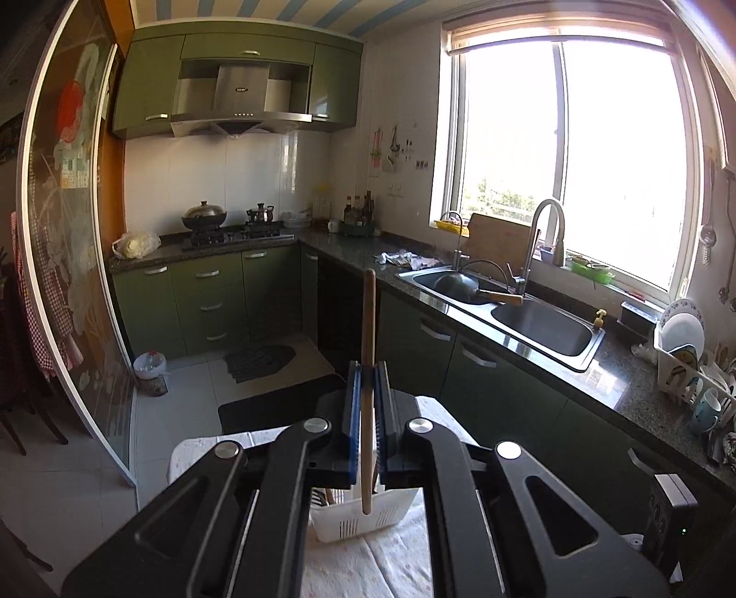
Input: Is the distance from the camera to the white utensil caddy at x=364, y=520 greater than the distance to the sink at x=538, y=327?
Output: Nope
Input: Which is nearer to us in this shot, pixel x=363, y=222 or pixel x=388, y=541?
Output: Pixel x=388, y=541
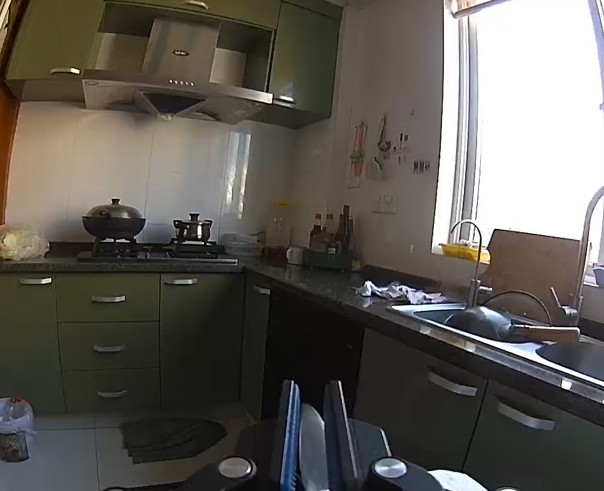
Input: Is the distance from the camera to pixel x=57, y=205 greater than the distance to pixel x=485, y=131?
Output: Yep
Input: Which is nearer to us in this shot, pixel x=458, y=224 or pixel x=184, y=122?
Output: Pixel x=458, y=224
